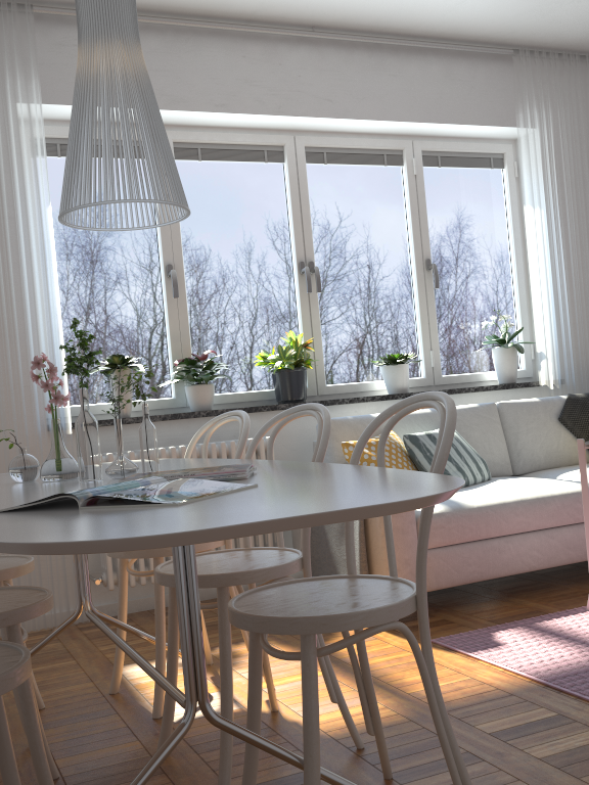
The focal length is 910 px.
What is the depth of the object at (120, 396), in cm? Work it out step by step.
Endpoints: (118, 354), (113, 475)
Real size ≈ 30.5 cm
Apparent size = √((118 - 113)² + (475 - 354)²) = 121 px
Distance from the camera = focal length × real size / apparent size = 910 × 30.5 / 121 = 229.4 cm
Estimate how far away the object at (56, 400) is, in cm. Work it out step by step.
Endpoints: (45, 354), (56, 479)
Real size ≈ 34.0 cm
Apparent size = √((56 - 45)² + (479 - 354)²) = 125 px
Distance from the camera = focal length × real size / apparent size = 910 × 34.0 / 125 = 247.5 cm
